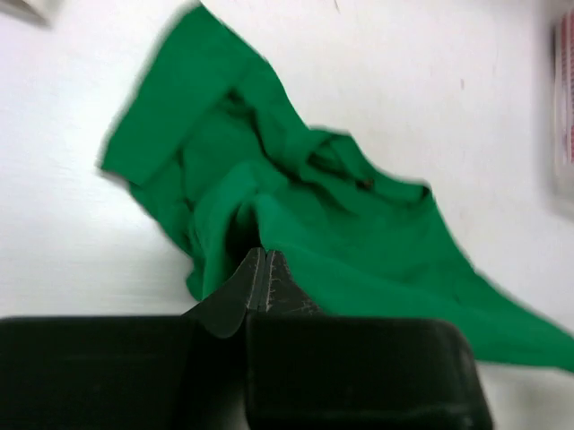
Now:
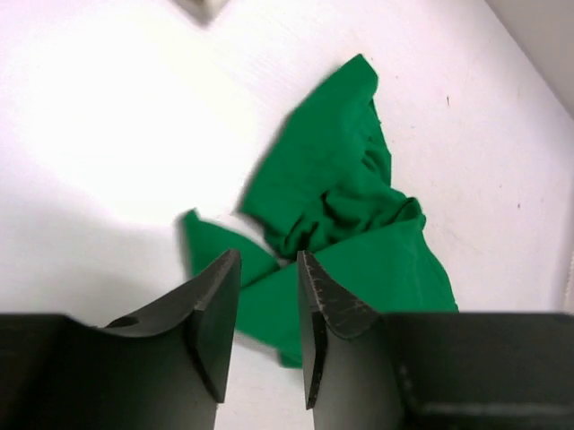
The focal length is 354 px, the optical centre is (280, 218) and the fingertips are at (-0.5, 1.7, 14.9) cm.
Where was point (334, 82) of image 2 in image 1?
[178, 35]
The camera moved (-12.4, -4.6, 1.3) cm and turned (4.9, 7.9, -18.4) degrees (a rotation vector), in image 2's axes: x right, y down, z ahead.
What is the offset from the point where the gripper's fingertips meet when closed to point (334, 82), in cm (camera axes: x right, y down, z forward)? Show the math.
Same point in image 1: (178, 35)
Lens distortion: small
Without the rotation = (178, 35) rotated by (-4.9, -7.9, 18.4) degrees = (189, 35)
Parallax in x = 189 - 334 = -145 px
Pixels from centre = 189 - 280 = -91 px
Depth = (focal length * move right - pixels from centre * move ahead) / parallax = (354 * (-12.4) - (-91) * 1.3) / (-145) = (-4389.6 - (-118.3)) / (-145) = -4271.3 / (-145) = 29.5 cm
Right of the camera ≈ 4.6 cm
Down from the camera ≈ -11.4 cm
Offset = (right, down, depth) - fingertips = (4.6, -11.4, 29.5) - (-0.5, 1.7, 14.9) = (5.1, -13.1, 14.6) cm
Between the fingers? no
